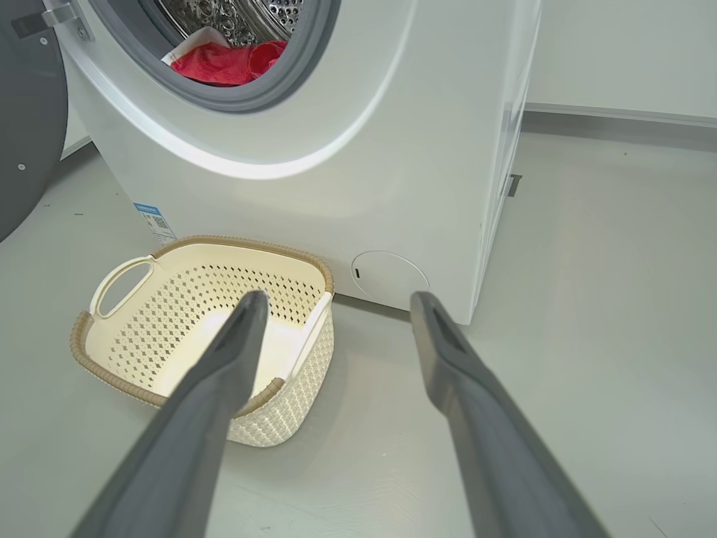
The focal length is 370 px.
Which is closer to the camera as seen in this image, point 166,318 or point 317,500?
point 317,500

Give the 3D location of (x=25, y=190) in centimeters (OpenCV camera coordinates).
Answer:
(-38.3, -9.0, 38.2)

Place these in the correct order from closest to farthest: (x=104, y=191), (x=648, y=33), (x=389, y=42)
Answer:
(x=389, y=42), (x=648, y=33), (x=104, y=191)

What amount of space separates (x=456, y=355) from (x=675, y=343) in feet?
1.729

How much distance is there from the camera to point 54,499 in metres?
0.390

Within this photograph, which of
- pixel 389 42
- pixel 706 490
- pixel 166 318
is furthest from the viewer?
pixel 166 318

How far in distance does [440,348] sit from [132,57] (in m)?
0.480

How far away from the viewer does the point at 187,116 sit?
42.8cm

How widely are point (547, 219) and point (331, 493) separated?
0.539m

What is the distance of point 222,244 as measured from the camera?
48.7 cm

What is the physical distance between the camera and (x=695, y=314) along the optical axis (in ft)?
1.627

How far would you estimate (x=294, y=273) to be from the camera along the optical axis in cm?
46.5

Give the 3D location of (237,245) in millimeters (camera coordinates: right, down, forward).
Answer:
(-162, -32, 481)

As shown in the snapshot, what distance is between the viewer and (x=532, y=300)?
1.756 feet

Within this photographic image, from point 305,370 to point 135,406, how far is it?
277 mm

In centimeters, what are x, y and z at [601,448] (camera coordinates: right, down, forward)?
(24.5, 18.2, 39.2)

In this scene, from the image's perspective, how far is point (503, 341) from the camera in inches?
19.41

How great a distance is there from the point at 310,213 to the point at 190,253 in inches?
7.54

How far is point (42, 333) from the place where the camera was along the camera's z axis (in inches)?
23.01

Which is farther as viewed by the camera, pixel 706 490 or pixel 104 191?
pixel 104 191

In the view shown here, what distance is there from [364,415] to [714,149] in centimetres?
84.9

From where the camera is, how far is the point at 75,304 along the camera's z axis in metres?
0.628

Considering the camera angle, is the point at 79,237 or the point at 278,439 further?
the point at 79,237
